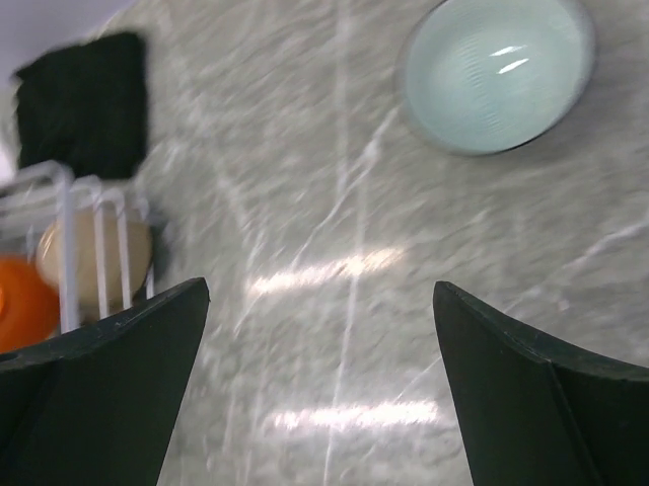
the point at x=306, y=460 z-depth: 347 mm
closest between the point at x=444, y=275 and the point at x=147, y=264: the point at x=444, y=275
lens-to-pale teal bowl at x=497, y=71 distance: 280 mm
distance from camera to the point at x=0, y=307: 389 mm
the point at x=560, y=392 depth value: 66 mm
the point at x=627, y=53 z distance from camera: 269 mm
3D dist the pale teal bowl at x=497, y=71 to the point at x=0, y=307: 494 mm
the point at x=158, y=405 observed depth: 112 mm
